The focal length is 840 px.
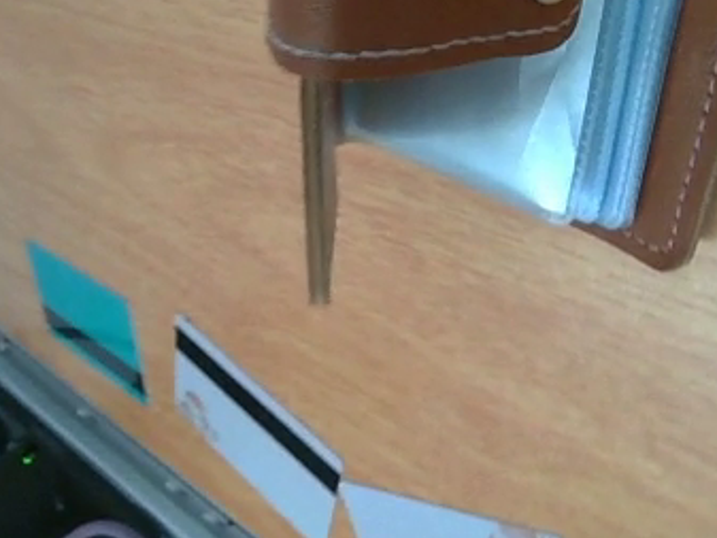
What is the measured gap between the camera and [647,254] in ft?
0.48

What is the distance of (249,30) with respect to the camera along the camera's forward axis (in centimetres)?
20.8

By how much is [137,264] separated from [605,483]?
18.8 centimetres

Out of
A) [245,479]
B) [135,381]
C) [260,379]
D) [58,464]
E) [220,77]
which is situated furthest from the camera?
[58,464]

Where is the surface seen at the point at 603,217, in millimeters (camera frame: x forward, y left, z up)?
(146, -42, 9)

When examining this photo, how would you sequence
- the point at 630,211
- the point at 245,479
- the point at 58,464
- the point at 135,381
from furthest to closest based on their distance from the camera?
the point at 58,464 > the point at 135,381 > the point at 245,479 > the point at 630,211

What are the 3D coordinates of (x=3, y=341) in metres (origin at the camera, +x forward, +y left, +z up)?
(0.479, 0.208, -0.042)

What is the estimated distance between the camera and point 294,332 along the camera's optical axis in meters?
0.25

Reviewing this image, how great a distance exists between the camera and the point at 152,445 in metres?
0.36

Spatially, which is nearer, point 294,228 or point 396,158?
point 396,158

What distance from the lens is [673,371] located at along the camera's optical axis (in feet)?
0.52

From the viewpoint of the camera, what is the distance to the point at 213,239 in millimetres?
259

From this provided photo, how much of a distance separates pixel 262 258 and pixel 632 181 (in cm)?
12.7

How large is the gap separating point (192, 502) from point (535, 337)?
250 millimetres

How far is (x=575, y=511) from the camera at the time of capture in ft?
0.63

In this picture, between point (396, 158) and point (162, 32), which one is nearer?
point (396, 158)

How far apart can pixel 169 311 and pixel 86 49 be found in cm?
9.3

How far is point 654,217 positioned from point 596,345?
0.121 feet

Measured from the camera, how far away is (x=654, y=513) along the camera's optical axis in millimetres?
176

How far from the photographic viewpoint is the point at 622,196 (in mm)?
143

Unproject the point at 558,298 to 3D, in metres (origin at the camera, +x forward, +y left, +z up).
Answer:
(0.173, -0.041, -0.006)

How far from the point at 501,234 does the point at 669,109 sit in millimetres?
50

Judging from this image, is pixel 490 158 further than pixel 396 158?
No
